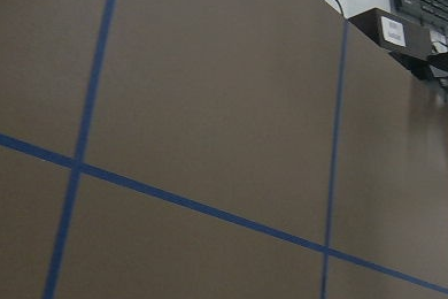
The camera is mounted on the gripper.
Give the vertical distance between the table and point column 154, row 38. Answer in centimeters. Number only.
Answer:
0.0
